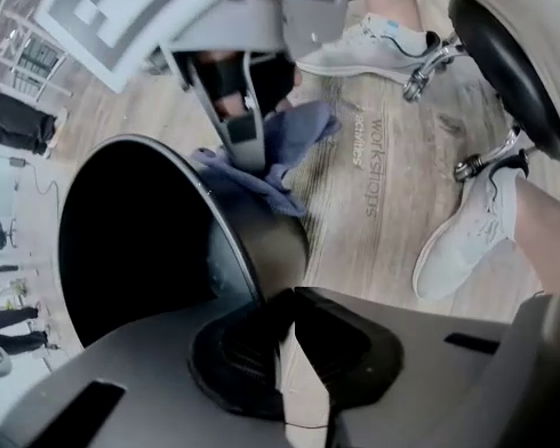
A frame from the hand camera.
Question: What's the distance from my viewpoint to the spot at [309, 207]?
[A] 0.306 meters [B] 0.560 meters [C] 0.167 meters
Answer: A

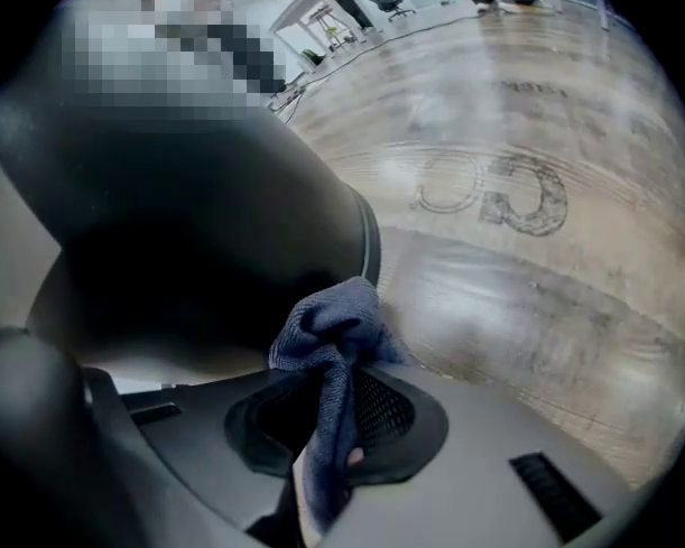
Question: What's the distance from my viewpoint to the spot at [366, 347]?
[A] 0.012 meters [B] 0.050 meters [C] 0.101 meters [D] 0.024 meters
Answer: C

